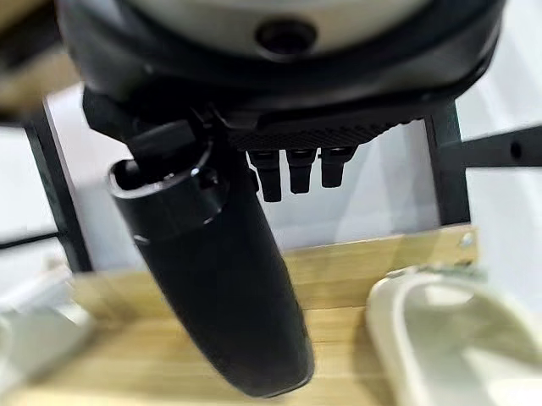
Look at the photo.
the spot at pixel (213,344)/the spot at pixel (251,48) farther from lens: The spot at pixel (213,344).
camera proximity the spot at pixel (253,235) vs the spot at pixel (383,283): The spot at pixel (253,235).
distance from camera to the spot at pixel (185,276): 6.3 cm.
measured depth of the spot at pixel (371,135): 6.9 cm.
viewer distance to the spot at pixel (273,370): 8.4 cm.
